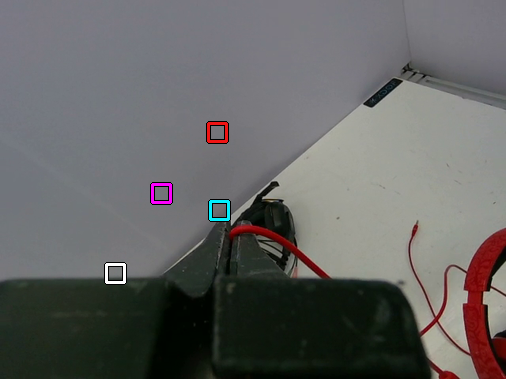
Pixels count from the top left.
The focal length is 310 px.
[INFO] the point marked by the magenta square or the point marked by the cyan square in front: the point marked by the magenta square
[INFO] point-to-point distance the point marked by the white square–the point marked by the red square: 17 inches
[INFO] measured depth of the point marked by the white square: 30 inches
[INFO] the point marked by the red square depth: 27 inches
